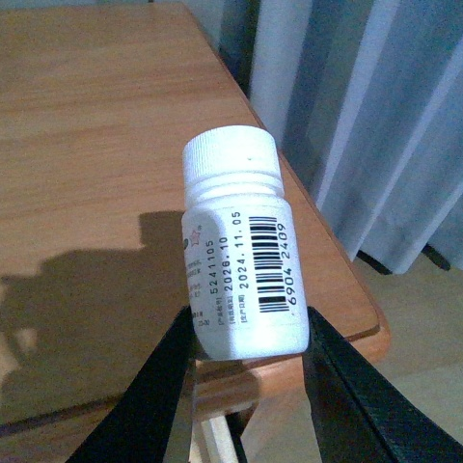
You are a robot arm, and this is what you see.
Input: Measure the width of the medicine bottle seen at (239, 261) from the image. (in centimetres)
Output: roughly 2.7 cm
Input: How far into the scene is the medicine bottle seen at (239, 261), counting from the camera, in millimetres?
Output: roughly 86 mm
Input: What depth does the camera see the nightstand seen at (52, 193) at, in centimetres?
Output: roughly 21.2 cm
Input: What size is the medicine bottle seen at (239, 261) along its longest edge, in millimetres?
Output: roughly 56 mm
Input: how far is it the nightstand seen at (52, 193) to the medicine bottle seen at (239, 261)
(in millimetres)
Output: roughly 161 mm
